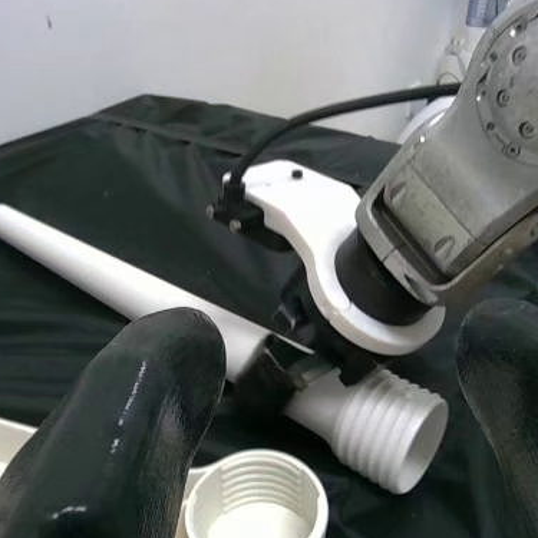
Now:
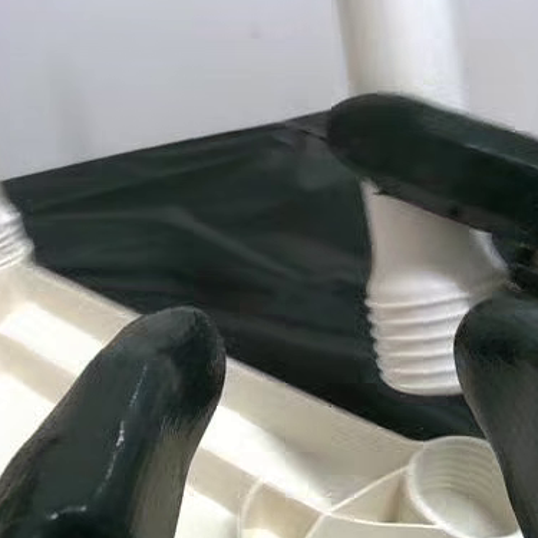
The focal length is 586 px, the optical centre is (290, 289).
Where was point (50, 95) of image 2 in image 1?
out of view
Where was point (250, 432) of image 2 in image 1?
hidden
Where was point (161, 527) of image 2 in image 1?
on the gripper
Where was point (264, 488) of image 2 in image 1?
out of view
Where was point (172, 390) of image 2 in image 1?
on the gripper
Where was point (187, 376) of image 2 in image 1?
on the gripper
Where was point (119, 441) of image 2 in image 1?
on the gripper
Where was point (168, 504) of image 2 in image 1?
on the gripper
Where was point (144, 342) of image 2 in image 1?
on the gripper
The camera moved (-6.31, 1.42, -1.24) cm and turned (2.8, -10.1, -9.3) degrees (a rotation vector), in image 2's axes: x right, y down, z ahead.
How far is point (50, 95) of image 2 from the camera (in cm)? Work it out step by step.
Match in image 1: out of view, so can't triangulate
Depth ~ 49.6 cm
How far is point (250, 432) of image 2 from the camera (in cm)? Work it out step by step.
Match in image 1: hidden, so can't triangulate
Depth ~ 26.7 cm
